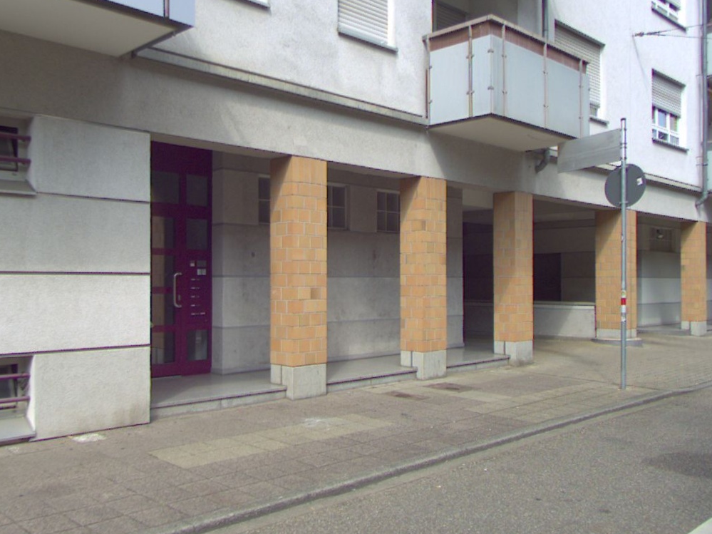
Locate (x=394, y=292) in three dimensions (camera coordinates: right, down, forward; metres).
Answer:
(0.60, 0.40, 11.93)

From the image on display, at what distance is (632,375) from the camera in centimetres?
1162

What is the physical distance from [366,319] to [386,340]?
22.9 inches

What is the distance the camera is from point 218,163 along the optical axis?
9.29 meters

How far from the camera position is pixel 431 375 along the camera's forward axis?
1034 centimetres

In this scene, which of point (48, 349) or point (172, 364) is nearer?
point (48, 349)

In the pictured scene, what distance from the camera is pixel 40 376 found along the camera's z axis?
233 inches

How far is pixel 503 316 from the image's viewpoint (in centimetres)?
1246

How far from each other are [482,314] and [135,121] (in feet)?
41.4

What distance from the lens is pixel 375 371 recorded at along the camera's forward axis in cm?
973

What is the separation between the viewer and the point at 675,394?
10110mm

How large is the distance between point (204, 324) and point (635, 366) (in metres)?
7.49

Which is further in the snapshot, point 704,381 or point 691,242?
point 691,242

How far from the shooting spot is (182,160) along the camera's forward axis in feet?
29.5

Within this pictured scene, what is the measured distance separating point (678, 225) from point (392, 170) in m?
14.7

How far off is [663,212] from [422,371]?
9690mm

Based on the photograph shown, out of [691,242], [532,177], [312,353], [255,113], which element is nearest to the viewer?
[255,113]

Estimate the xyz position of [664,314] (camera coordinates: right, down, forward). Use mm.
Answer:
(8222, 1221, 20858)

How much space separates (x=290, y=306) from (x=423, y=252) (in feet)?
8.82

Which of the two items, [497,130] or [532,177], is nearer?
[497,130]

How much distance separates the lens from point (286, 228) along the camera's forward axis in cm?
846

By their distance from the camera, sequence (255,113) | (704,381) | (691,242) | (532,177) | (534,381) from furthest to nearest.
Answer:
(691,242) > (532,177) > (704,381) > (534,381) > (255,113)

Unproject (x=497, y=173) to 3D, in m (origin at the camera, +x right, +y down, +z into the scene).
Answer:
(2.22, -1.45, 11.89)
